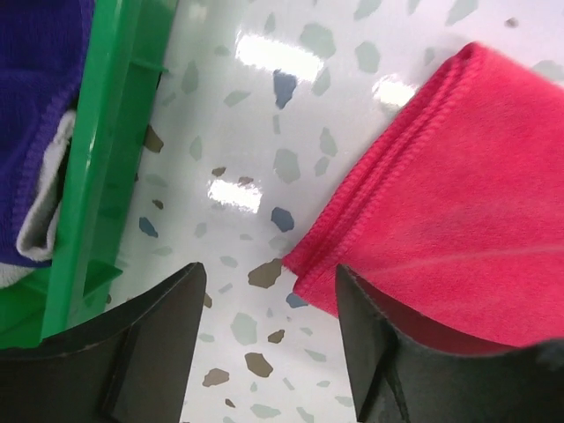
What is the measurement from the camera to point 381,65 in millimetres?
172

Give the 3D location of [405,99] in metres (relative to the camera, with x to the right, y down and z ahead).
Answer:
(0.060, -0.059, 0.174)

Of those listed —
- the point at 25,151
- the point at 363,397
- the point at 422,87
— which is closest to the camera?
the point at 363,397

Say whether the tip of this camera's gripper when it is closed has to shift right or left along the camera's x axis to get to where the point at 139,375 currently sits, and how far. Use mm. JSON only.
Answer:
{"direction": "left", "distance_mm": 28}

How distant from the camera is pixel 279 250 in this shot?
20.6 cm

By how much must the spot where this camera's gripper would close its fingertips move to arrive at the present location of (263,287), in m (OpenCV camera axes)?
(-0.007, 0.021, 0.065)

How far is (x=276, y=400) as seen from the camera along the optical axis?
0.234 m

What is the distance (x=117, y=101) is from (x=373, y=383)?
0.459 ft

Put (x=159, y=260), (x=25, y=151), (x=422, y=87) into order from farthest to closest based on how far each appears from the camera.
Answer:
1. (x=159, y=260)
2. (x=422, y=87)
3. (x=25, y=151)

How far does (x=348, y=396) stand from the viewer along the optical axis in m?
0.224

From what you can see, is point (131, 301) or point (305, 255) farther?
point (305, 255)

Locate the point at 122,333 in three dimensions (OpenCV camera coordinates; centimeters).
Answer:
(-3.7, 2.7, 7.7)

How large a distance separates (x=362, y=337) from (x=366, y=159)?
0.106m

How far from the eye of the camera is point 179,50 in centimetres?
18.6

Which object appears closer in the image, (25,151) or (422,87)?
(25,151)

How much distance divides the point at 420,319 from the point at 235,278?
0.475ft

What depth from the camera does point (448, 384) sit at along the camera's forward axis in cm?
5.0

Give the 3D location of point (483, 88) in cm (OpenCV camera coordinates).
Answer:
(8.9, -5.7, 15.5)

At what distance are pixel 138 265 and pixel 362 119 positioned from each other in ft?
0.545

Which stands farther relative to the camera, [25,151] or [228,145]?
[228,145]

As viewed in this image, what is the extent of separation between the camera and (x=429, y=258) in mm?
183

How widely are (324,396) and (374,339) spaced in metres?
0.165

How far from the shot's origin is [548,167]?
0.530 ft

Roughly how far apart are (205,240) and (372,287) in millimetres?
126

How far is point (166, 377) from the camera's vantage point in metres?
0.099

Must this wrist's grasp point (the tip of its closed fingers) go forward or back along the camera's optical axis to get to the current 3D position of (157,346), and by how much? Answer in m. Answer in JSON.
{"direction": "back", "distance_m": 0.055}

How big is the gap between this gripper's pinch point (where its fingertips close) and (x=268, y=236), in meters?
0.058
